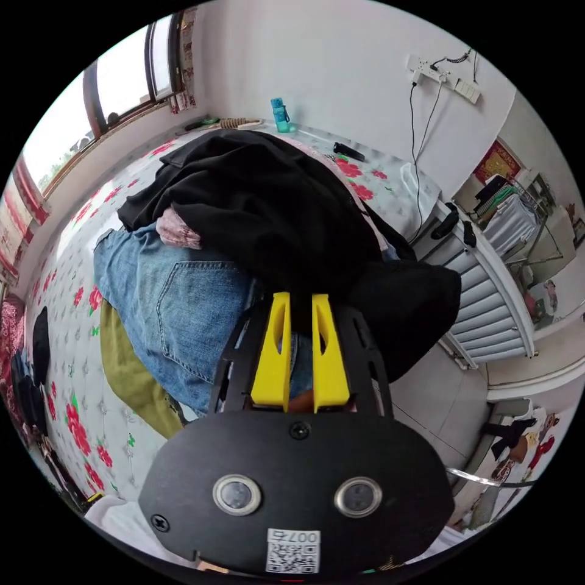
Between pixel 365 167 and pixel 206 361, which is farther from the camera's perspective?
pixel 365 167

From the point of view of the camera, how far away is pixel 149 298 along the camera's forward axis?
0.614 ft

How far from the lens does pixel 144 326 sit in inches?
7.38

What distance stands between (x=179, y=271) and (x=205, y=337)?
0.087 m

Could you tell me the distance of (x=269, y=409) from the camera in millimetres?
60

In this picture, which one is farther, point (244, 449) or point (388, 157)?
point (388, 157)

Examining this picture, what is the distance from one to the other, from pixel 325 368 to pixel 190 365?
0.165 metres

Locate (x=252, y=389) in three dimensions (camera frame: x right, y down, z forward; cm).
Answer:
(-1.7, 3.7, 6.4)

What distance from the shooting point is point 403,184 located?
59.3 centimetres

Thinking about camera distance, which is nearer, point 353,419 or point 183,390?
point 353,419

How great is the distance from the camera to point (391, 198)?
554 millimetres

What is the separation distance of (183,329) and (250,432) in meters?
0.164

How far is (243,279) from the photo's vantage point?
17.2 centimetres

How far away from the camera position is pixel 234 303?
169mm

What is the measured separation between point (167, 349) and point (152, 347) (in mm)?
37

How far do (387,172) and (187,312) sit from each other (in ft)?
3.154

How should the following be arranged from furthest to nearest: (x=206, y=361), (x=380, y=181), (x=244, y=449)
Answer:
(x=380, y=181)
(x=206, y=361)
(x=244, y=449)

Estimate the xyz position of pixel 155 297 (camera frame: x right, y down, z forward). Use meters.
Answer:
(-0.184, -0.002, 0.183)

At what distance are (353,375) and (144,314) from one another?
26.8 centimetres

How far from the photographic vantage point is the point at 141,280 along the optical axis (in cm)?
19.3

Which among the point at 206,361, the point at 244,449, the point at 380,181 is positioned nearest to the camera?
the point at 244,449

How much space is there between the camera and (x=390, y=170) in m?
0.625
